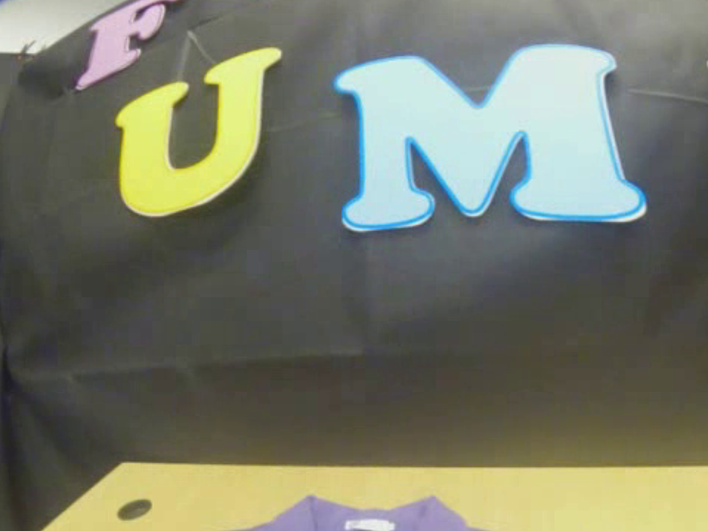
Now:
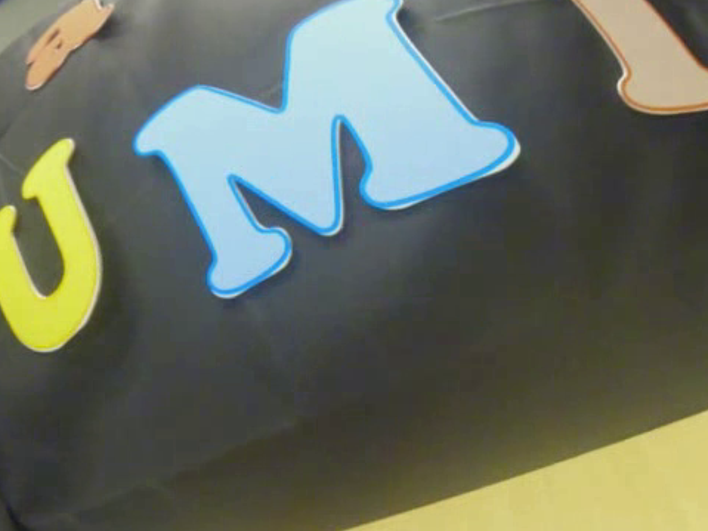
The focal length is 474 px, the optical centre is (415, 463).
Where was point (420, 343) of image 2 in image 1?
[495, 327]
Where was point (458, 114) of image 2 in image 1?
[613, 169]
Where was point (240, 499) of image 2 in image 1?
[261, 409]
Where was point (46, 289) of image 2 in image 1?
[180, 162]
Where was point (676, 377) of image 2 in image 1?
[675, 426]
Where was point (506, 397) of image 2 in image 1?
[540, 394]
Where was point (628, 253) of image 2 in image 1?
[681, 318]
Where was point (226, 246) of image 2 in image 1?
[376, 189]
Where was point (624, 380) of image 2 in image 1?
[635, 414]
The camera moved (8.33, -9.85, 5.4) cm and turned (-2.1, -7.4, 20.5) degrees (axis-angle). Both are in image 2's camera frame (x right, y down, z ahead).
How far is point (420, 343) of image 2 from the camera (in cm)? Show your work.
Match in image 1: (495, 327)
Lens distortion: too large to triangulate
Estimated depth: about 45.9 cm
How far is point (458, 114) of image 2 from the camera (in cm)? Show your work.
Match in image 1: (613, 169)
Lens distortion: too large to triangulate
Estimated depth: about 30.7 cm
